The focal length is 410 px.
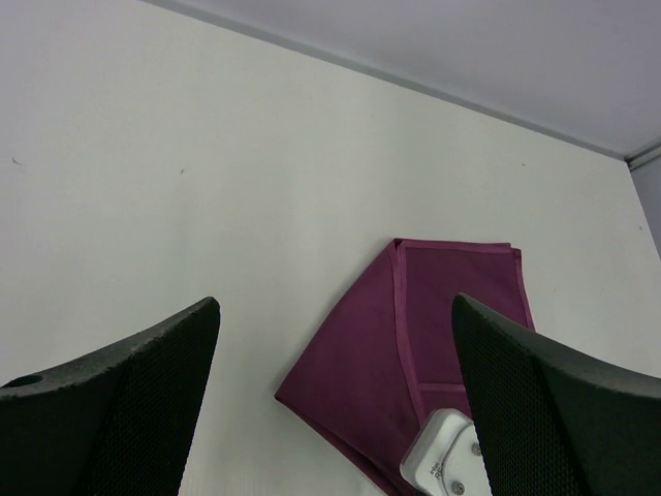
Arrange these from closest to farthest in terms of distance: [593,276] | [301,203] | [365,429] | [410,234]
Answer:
[365,429], [301,203], [410,234], [593,276]

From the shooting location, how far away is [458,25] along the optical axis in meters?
0.501

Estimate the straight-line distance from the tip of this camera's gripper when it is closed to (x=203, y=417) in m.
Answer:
0.231

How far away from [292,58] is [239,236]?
0.826 ft

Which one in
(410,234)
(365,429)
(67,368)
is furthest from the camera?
(410,234)

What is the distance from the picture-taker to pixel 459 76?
1.910 ft

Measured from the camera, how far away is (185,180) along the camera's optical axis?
15.12 inches

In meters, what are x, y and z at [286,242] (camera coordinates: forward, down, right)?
(0.406, -0.007, -0.050)

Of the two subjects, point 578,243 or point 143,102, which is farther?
point 578,243

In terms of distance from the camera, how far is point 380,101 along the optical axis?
0.533 m

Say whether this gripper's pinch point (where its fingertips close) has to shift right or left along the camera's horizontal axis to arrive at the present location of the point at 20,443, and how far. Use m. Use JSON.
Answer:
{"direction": "left", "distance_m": 0.043}

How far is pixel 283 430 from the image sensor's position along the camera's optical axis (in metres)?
0.342

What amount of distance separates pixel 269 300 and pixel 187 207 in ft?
0.377

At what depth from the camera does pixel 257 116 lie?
1.459ft

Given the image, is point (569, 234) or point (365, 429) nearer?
point (365, 429)

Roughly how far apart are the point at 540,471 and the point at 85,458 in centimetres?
8.9

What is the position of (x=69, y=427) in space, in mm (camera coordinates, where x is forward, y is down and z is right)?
(67, 30, -45)

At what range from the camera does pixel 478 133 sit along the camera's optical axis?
59.8cm

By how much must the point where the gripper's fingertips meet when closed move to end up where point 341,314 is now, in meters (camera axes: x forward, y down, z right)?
(0.253, 0.046, 0.007)

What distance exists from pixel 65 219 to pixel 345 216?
0.261m

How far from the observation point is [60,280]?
0.313 meters

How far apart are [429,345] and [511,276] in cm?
16.7

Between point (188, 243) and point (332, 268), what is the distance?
0.141 metres

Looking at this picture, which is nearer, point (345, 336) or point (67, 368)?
point (67, 368)

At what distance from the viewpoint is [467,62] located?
558 millimetres

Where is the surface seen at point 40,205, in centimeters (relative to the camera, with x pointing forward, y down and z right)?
(32.5, -3.6, -24.0)

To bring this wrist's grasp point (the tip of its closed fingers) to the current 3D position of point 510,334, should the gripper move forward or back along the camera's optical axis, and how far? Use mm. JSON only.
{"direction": "back", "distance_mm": 46}
